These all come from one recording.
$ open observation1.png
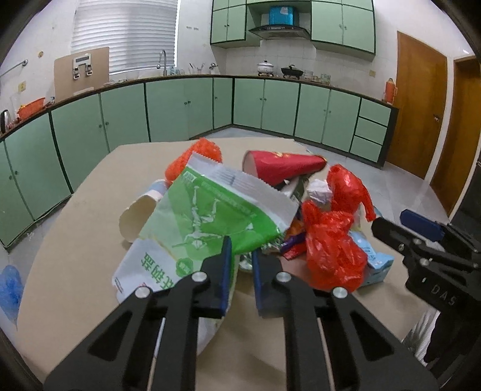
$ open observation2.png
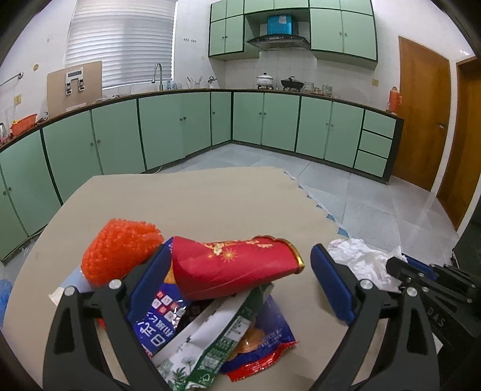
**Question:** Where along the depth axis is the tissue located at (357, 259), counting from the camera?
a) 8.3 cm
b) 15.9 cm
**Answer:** b) 15.9 cm

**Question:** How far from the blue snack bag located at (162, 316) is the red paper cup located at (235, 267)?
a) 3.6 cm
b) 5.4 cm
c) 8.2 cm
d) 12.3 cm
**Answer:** c) 8.2 cm

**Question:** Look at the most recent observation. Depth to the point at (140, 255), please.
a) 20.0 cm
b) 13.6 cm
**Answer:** b) 13.6 cm

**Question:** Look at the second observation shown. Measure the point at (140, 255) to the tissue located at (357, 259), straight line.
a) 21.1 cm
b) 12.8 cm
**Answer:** a) 21.1 cm

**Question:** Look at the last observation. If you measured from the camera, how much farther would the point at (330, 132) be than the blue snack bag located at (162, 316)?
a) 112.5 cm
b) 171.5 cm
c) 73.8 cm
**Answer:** b) 171.5 cm

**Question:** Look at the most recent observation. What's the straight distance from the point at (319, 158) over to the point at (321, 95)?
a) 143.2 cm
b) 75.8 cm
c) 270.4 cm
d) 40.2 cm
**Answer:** b) 75.8 cm

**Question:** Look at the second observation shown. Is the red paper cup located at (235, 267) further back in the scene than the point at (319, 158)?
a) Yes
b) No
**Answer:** b) No

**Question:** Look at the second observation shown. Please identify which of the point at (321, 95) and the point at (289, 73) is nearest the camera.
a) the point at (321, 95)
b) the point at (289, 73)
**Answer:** a) the point at (321, 95)

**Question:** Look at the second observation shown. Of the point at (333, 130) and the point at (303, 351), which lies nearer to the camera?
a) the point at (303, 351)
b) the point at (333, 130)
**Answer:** a) the point at (303, 351)

